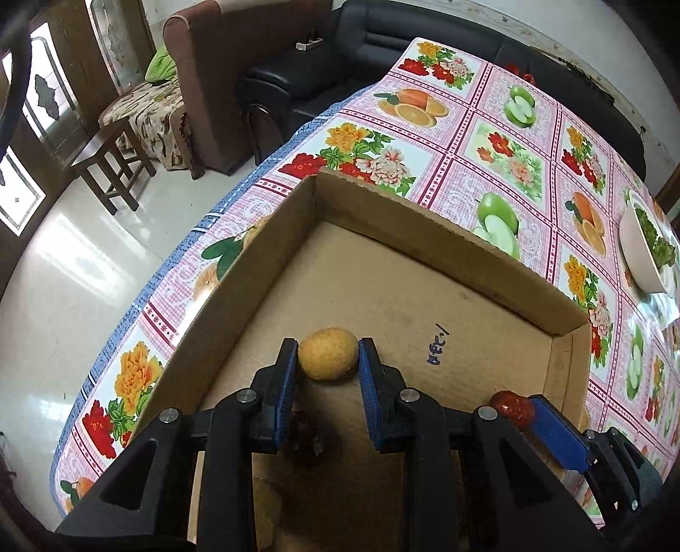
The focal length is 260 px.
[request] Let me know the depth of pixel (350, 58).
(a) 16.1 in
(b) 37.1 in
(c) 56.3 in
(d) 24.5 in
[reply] (b) 37.1 in
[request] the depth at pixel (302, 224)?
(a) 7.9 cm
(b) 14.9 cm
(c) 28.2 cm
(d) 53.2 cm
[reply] (b) 14.9 cm
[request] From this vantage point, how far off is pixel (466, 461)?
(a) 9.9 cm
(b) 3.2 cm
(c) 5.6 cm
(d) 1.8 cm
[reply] (c) 5.6 cm
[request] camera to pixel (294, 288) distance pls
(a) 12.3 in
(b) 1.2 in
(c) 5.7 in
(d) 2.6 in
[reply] (c) 5.7 in
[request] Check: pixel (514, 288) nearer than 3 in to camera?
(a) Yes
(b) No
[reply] (b) No
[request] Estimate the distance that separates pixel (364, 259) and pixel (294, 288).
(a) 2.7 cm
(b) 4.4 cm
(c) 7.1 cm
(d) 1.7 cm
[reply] (b) 4.4 cm
